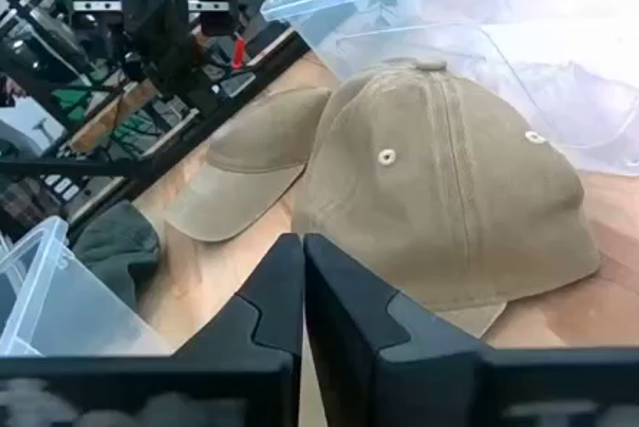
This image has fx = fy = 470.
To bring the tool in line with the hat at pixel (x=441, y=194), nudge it right.
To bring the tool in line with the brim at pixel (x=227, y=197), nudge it left.
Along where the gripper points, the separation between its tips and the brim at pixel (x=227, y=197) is 13 inches.
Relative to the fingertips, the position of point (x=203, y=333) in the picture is lower.
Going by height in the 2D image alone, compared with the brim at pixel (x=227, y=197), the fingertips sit lower.
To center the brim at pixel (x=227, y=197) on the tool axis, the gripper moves 2 inches left and 5 inches down.
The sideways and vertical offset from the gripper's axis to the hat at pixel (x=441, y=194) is 3 inches right and 1 inch down.
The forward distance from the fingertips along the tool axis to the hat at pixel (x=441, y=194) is 4 inches.
